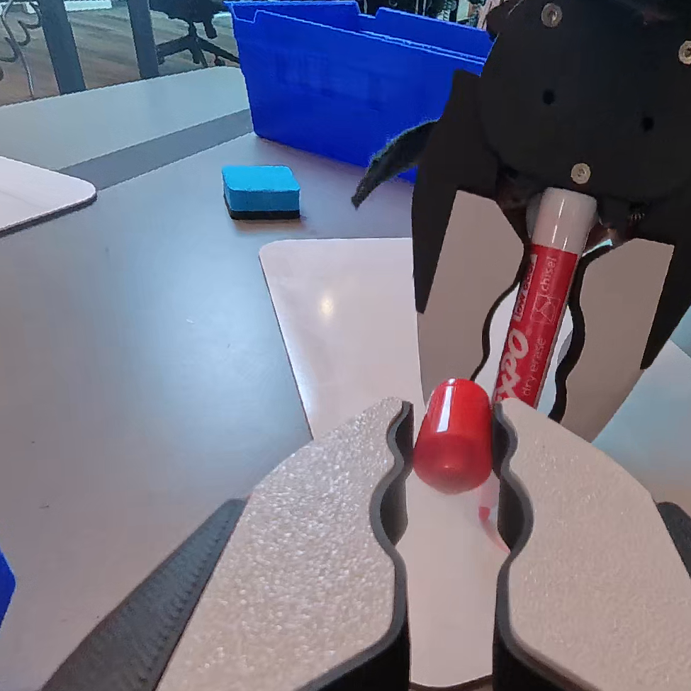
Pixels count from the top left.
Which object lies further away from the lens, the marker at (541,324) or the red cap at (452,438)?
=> The marker, I'd say.
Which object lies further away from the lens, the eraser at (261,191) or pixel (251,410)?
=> The eraser at (261,191), I'd say.
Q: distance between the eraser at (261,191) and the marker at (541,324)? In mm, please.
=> It's about 302 mm.
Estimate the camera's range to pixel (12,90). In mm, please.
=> That's 3306 mm.
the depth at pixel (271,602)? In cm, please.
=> Close to 7.5 cm.
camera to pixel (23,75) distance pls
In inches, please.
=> 137.5 in, roughly.
